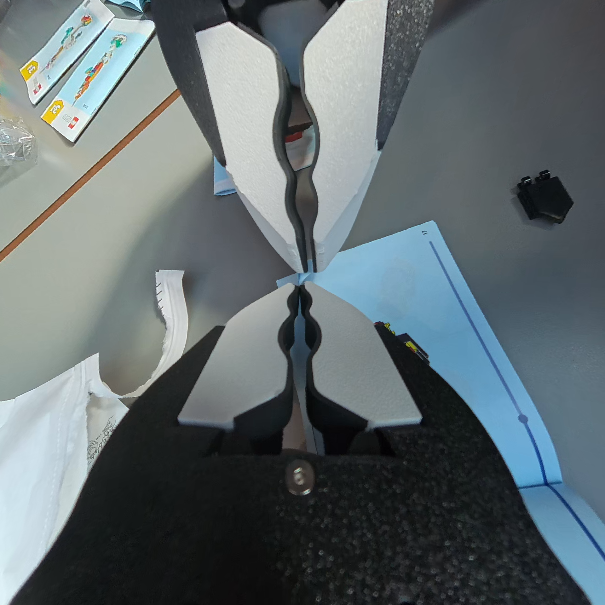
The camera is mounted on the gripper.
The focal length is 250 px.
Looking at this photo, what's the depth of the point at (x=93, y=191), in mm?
273 mm from the camera.
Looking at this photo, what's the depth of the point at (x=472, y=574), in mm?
39 mm from the camera.
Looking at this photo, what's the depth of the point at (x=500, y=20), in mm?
165 mm from the camera.
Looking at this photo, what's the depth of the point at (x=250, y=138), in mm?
98 mm from the camera.
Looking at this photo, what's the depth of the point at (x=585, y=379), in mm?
110 mm from the camera.
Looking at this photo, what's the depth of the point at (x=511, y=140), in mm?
145 mm from the camera.
